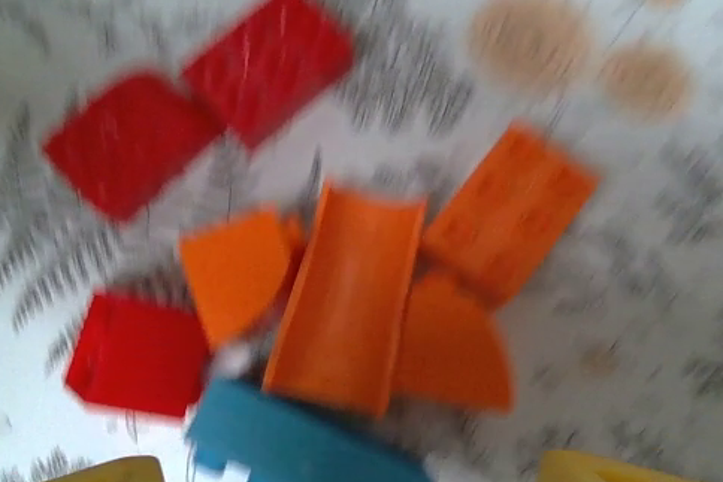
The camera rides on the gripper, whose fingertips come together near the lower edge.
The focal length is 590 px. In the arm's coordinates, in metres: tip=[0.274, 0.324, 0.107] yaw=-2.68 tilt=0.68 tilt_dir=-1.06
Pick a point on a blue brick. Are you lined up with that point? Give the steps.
Blue brick: at (342, 469)
Going straight down, the gripper lands at: (360, 451)
Gap right in the picture ≈ -0.005 m
Gap up in the picture ≈ -0.003 m
Picture right, in the arm's axes = (cos(yaw), sin(yaw)) = (cos(-2.68), sin(-2.68)) = (-0.895, -0.445)
Picture up, in the arm's axes = (-sin(yaw), cos(yaw)) = (0.445, -0.895)
Move = gap right × picture right + gap up × picture up = -0.005 × (-0.895, -0.445) + (-0.003) × (0.445, -0.895) = (0.003, 0.005) m
Goal = tip + move = (0.274, 0.324) + (0.003, 0.005) = (0.277, 0.329) m
Distance to move = √(0.003² + 0.005²) = 0.006 m
Lined up (within 0.02 m)? 0.006 < 0.02, so yes
